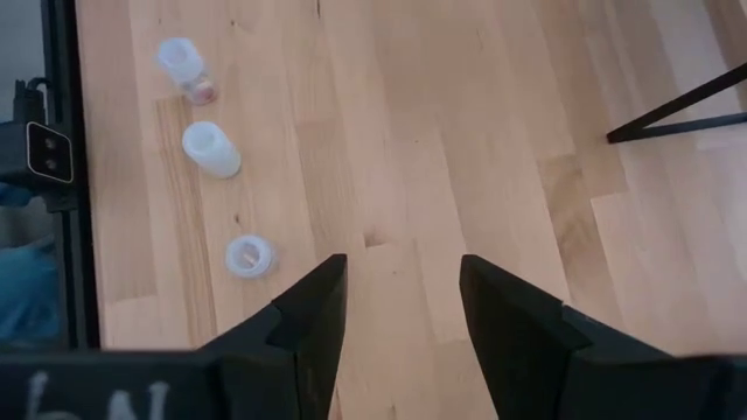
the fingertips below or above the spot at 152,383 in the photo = above
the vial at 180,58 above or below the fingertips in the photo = above
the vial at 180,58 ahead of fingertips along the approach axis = 9.2 in
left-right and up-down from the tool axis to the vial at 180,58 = left: 6.6 in, then up: 2.5 in
